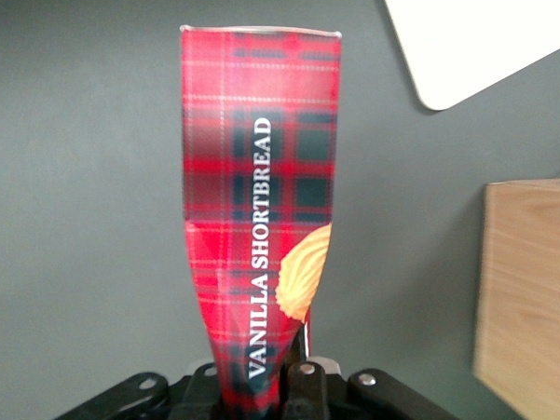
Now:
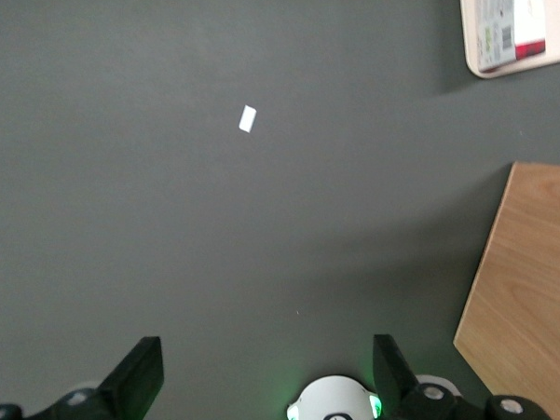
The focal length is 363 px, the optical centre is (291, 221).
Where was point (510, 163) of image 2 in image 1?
[484, 186]
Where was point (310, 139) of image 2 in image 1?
hidden
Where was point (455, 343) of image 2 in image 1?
[480, 376]
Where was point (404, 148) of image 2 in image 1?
[380, 201]
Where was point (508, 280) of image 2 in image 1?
[522, 309]
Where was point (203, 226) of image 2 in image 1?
[189, 348]
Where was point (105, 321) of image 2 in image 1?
out of view
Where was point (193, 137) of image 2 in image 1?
[149, 256]
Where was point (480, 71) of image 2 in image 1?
[433, 106]
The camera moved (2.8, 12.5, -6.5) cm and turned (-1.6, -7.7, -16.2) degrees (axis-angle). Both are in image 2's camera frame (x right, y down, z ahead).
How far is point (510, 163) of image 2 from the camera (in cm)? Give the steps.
In image 1: (484, 186)
Lens distortion: small
With the camera's turn undone = (484, 186) rotated by (1.6, 7.7, 16.2) degrees = (555, 240)
Disparity in y = 240 − 163 = 77 px
Pixels from centre = 240 − 221 = 19 px
Depth = (focal length × move down − pixels from centre × move ahead) / disparity = (363 × 12.5 − 19 × (-6.5)) / 77 = (4537.5 − (-123.5)) / 77 = 4661 / 77 = 60.5 cm
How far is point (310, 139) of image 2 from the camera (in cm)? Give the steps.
In image 1: hidden, so can't triangulate
Depth by eye ≈ 59.3 cm
